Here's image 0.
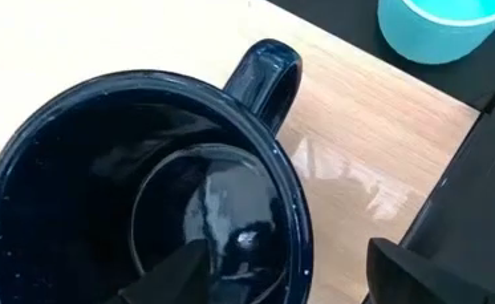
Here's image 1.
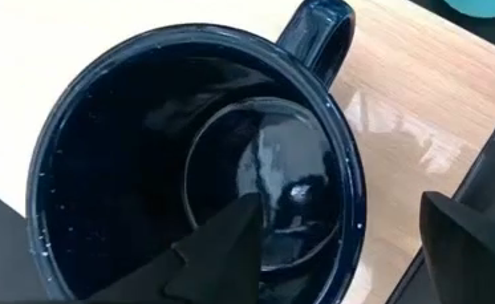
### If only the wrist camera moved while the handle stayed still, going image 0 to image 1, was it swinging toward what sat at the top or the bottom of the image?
the bottom

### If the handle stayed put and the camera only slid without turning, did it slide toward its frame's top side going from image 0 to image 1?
no

